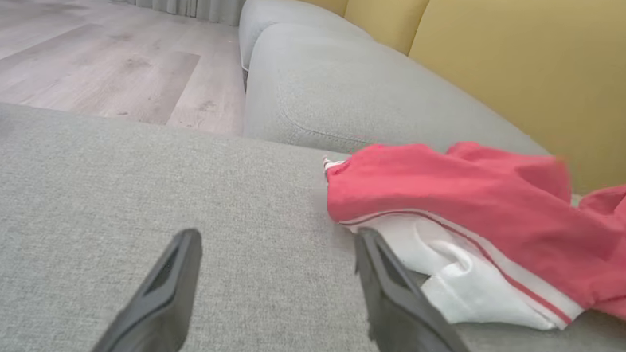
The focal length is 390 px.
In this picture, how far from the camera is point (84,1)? 2935 millimeters
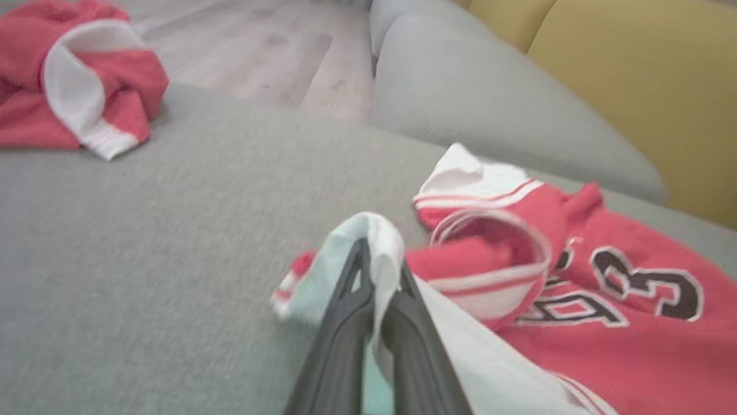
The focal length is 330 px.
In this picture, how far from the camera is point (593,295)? 202 millimeters
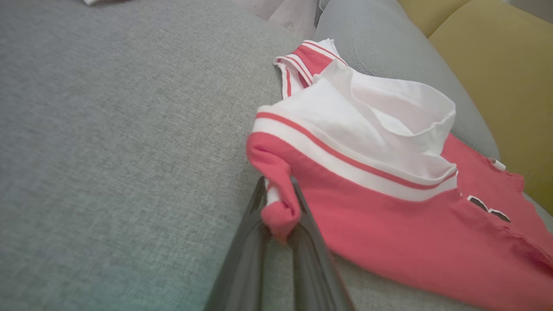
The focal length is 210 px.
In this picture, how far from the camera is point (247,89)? 149 millimeters
